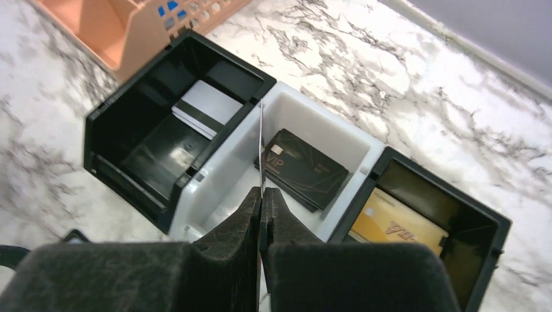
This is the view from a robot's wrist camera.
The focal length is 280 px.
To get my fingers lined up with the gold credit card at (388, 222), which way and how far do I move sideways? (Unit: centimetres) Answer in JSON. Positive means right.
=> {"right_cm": 12.2}
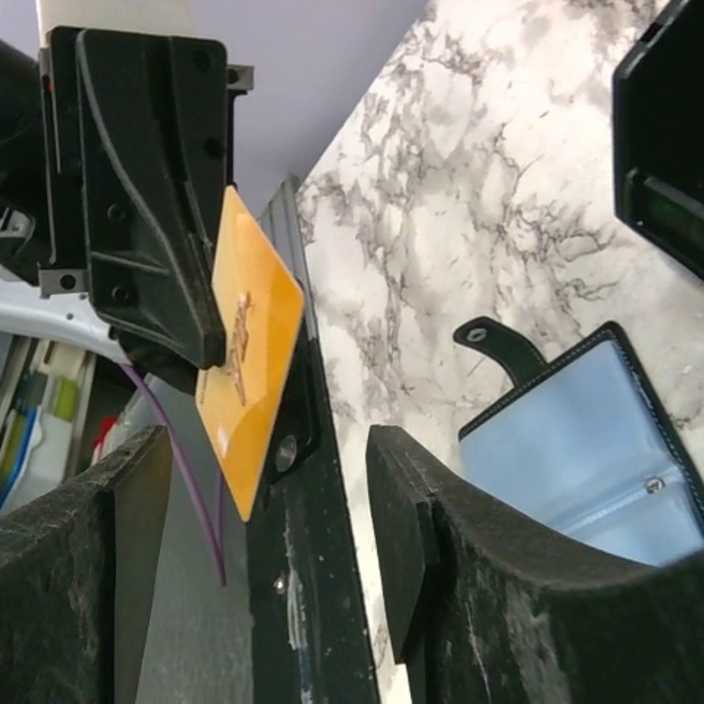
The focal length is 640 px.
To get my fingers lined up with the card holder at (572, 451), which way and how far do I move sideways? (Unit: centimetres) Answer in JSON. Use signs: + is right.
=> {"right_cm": 12.5}
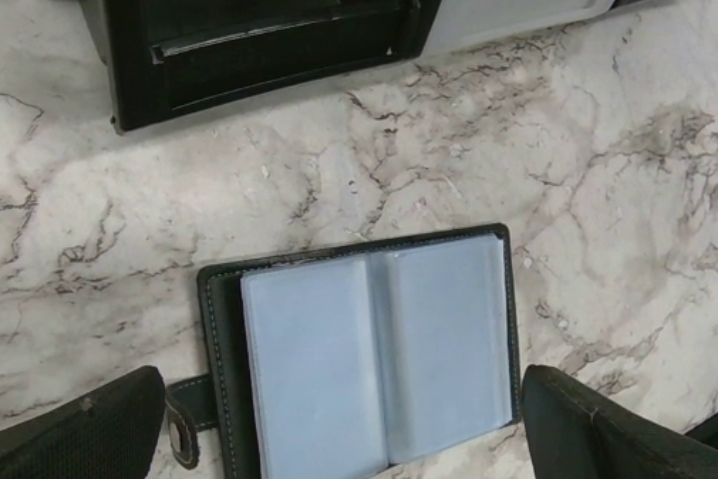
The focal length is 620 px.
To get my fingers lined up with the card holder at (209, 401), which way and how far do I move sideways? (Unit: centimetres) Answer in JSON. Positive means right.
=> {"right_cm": -5.4}
